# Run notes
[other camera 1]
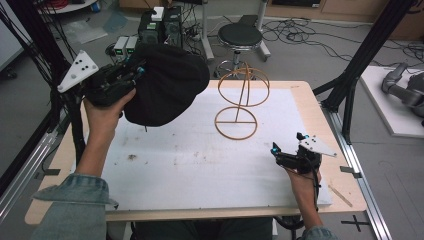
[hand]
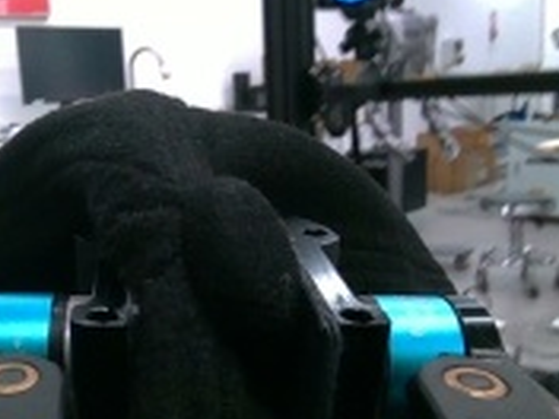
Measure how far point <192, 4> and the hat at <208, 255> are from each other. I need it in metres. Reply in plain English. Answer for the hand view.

Roughly 4.05 m in a straight line.

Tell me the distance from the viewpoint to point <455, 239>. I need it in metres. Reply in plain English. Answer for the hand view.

Maybe 4.17 m.

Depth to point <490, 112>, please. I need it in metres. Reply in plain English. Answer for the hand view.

Approximately 5.42 m.

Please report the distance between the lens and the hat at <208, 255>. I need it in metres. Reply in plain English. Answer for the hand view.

It's 0.09 m away.

